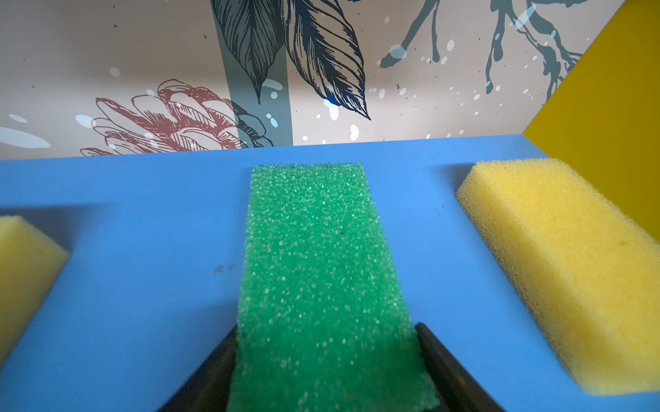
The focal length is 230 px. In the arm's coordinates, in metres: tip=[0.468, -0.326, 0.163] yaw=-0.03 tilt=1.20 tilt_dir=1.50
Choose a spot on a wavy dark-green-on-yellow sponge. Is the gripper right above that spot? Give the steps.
Wavy dark-green-on-yellow sponge: pixel (328, 349)
Going straight down, the gripper lands at: (326, 336)
Error right in the picture ~ -0.001 m
Error up in the picture ~ -0.007 m
Picture right, in the arm's axes = (cos(yaw), sin(yaw)) = (cos(-0.03), sin(-0.03)) = (1.000, -0.030)
Picture up, in the arm's axes = (-sin(yaw), cos(yaw)) = (0.030, 1.000)
Move = error right * picture right + error up * picture up = -0.001 * (1.000, -0.030) + (-0.007) * (0.030, 1.000) = (-0.001, -0.007) m
New position = tip + move = (0.468, -0.326) + (-0.001, -0.007) = (0.467, -0.333) m
Distance to move = sqrt((-0.001)**2 + (-0.007)**2) = 0.007 m
Lined up (within 0.02 m)? 0.007 < 0.02, so yes
